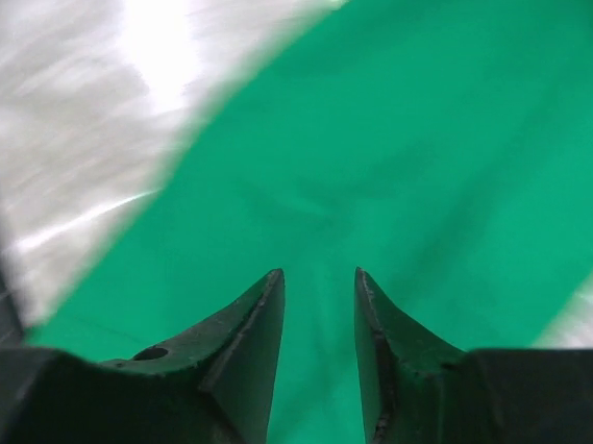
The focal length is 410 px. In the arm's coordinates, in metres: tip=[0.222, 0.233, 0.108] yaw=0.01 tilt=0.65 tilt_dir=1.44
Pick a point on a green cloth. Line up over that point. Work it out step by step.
Green cloth: pixel (445, 142)
Spot straight below the gripper: (308, 224)
Error right in the picture ≈ 0.080 m
Error up in the picture ≈ 0.047 m
Picture right, in the arm's axes = (cos(yaw), sin(yaw)) = (cos(0.01), sin(0.01)) = (1.000, 0.010)
Picture up, in the arm's axes = (-sin(yaw), cos(yaw)) = (-0.010, 1.000)
Move = error right × picture right + error up × picture up = 0.080 × (1.000, 0.010) + 0.047 × (-0.010, 1.000) = (0.080, 0.048) m
Goal = tip + move = (0.222, 0.233) + (0.080, 0.048) = (0.302, 0.281) m
Distance to move = √(0.080² + 0.048²) = 0.093 m
Lined up to begin with (within 0.02 m)? 0.093 ≥ 0.02, so no
